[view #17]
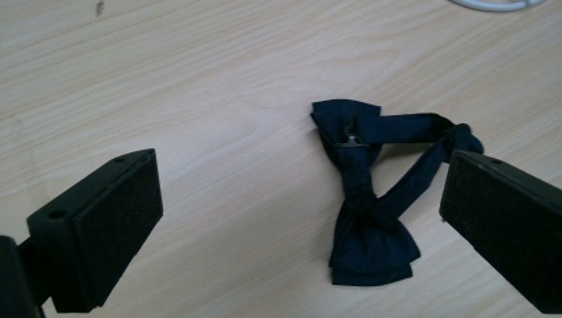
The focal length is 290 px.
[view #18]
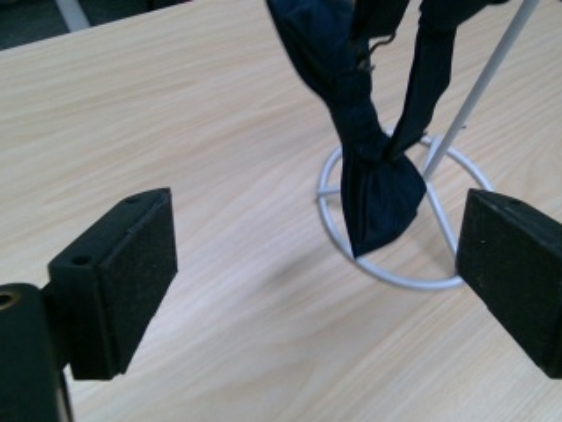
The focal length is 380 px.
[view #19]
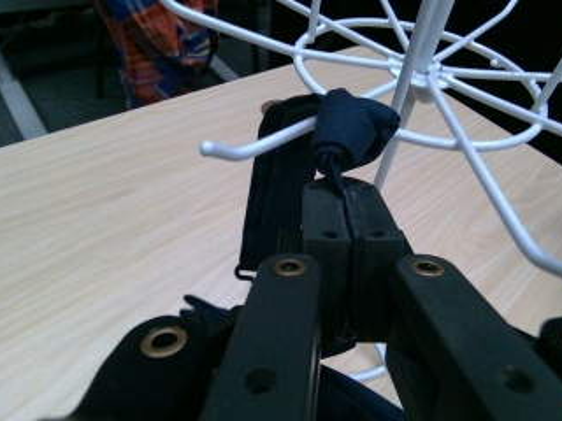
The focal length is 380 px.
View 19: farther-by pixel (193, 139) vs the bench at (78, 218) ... 8 cm.
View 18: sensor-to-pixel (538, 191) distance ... 30 cm.
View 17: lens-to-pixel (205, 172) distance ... 19 cm.
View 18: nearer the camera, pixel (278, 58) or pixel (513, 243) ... Pixel (513, 243).
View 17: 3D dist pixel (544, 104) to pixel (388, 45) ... 12 cm.
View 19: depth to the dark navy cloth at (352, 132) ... 11 cm.
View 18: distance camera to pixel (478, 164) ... 31 cm.
